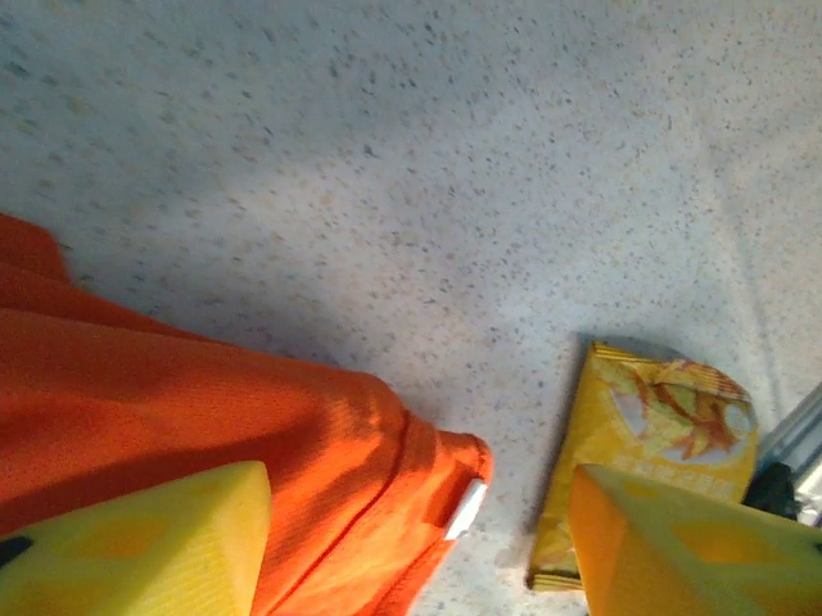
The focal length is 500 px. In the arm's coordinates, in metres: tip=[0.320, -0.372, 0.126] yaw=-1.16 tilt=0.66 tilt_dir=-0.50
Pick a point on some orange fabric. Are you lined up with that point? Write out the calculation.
Orange fabric: at (121, 403)
Where the gripper would land, going straight down: (323, 420)
Gap right in the image ≈ -0.047 m
Gap up in the image ≈ 0.010 m
Image right, in the arm's axes = (cos(yaw), sin(yaw)) = (cos(-1.16), sin(-1.16)) = (0.399, -0.917)
Image up, in the arm's axes = (-sin(yaw), cos(yaw)) = (0.917, 0.399)
Move = gap right * image right + gap up * image up = -0.047 * (0.399, -0.917) + 0.010 * (0.917, 0.399) = (-0.010, 0.047) m
Goal = tip + move = (0.320, -0.372) + (-0.010, 0.047) = (0.310, -0.325) m
Distance to move = sqrt((-0.010)^2 + 0.047^2) = 0.048 m
Lined up (within 0.02 m)? 0.048 >= 0.02, so no
